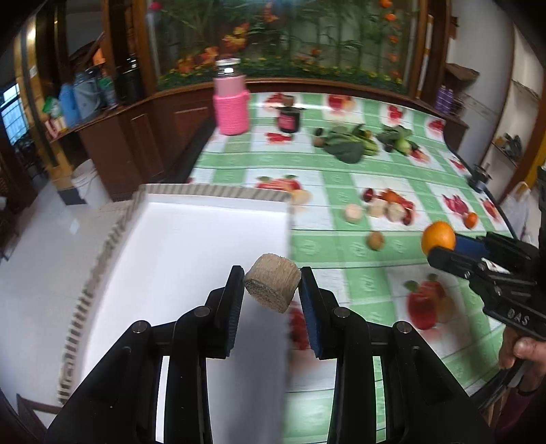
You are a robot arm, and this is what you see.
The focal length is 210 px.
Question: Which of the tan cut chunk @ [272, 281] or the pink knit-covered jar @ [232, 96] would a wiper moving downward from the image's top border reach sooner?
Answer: The pink knit-covered jar.

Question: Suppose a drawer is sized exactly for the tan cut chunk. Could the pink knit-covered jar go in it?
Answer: No.

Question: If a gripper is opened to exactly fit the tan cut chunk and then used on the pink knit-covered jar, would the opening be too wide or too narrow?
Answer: Too narrow.

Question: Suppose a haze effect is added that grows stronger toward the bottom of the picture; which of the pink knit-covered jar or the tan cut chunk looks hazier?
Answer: The tan cut chunk.

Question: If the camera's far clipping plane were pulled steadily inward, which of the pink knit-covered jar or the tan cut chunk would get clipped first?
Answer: The pink knit-covered jar.

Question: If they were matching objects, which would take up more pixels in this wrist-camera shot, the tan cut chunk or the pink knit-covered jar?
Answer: The tan cut chunk.

